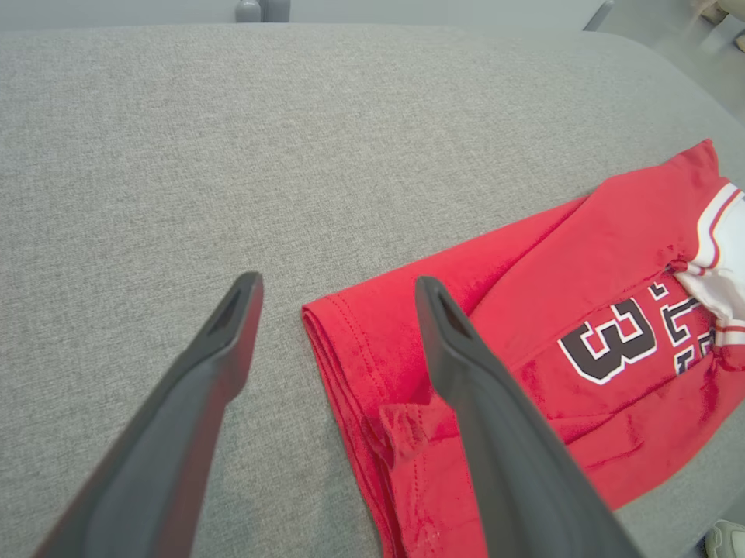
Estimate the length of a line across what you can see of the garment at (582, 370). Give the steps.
Real size ≈ 16.2 cm
Edges: (520, 220), (635, 497)
Size in the image = √((635 − 520)² + (497 − 220)²) = 300 px
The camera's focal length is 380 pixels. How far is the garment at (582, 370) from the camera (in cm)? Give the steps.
Depth = focal length × real size ÷ size in the image = 380 × 16.2 ÷ 300 = 20.5 cm
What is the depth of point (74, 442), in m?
0.150
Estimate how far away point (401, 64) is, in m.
0.323
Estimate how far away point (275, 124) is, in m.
0.253
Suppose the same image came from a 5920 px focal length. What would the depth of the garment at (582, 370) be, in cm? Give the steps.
Depth = focal length × real size ÷ size in the image = 5920 × 16.2 ÷ 300 = 319.7 cm
